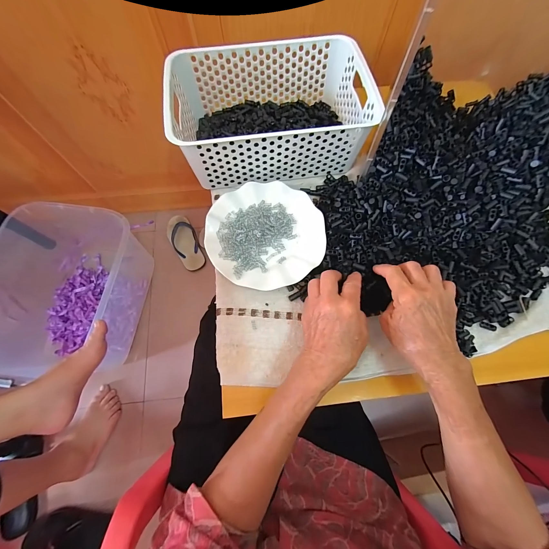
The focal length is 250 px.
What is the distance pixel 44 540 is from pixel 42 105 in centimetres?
103.7

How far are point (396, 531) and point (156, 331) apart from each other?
0.78m

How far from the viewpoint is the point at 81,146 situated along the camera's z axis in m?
0.69

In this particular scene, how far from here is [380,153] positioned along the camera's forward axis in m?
0.37

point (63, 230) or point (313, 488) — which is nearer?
point (313, 488)

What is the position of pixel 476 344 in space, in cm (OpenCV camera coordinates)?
(28.6, 9.9, 35.7)

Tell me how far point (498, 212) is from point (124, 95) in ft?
2.53

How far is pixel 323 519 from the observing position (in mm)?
330

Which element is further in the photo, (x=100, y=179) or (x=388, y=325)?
(x=100, y=179)

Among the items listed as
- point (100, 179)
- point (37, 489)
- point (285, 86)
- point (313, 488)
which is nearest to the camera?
point (313, 488)

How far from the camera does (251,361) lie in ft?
1.15

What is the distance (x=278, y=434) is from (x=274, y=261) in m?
0.23

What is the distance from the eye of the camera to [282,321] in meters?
0.37

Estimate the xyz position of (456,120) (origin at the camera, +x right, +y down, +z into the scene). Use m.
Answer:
(0.298, -0.252, 0.413)

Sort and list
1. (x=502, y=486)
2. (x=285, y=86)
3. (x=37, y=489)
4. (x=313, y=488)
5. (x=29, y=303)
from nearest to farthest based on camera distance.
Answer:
(x=502, y=486), (x=313, y=488), (x=285, y=86), (x=37, y=489), (x=29, y=303)

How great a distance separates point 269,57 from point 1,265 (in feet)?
3.44

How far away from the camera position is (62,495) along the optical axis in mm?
724

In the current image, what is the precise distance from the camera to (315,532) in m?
0.32

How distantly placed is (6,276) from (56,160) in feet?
1.52

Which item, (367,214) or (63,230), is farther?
(63,230)

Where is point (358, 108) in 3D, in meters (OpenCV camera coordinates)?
(0.139, -0.277, 0.420)

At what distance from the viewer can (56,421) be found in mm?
479

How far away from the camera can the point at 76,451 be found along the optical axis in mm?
663
